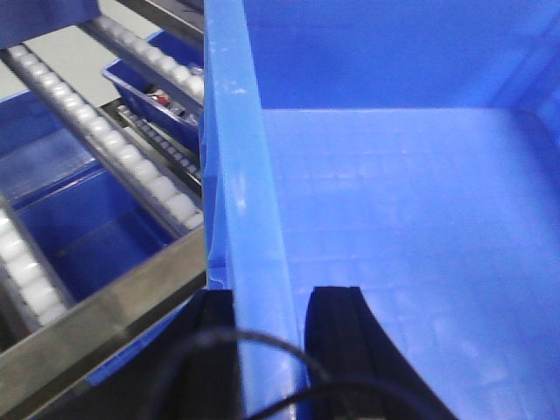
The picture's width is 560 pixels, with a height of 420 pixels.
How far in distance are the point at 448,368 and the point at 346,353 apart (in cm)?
22.3

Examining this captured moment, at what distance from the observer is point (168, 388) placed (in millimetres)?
74

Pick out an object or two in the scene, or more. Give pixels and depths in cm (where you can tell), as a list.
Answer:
- stainless-steel rail (97, 325)
- large bright-blue rectangular plastic bin (394, 220): 31.9 cm

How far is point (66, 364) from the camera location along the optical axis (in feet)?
1.230

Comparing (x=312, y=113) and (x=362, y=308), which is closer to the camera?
(x=362, y=308)

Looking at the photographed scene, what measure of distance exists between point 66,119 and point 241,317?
0.648 m

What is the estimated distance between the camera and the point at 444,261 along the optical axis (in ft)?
1.013

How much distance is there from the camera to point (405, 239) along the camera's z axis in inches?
12.30

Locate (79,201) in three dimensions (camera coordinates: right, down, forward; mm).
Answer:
(-444, 27, 1019)

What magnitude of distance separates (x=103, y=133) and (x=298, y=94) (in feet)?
1.248

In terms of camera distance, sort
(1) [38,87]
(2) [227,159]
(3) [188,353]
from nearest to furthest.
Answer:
(3) [188,353], (2) [227,159], (1) [38,87]

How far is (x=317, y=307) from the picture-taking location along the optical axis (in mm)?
100

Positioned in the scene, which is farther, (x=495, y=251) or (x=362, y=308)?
(x=495, y=251)

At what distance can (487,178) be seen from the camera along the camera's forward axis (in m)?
0.352

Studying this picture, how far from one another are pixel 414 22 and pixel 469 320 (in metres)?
0.208

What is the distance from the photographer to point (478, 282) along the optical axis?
1.001 ft

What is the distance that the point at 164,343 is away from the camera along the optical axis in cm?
8.6

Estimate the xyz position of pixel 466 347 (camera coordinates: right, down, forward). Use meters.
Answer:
(0.127, 0.101, 0.279)
